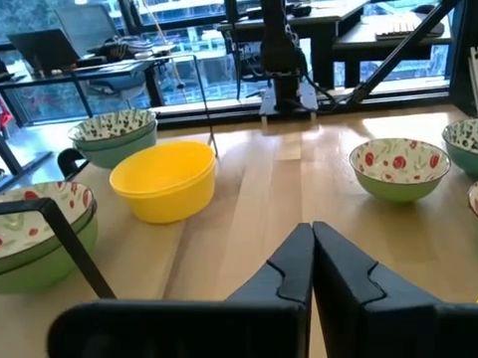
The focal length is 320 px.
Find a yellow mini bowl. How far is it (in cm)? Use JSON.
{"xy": [161, 179], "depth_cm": 40.6}
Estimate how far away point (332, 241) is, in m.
0.09
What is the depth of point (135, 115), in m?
0.51
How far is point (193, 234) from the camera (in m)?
0.40
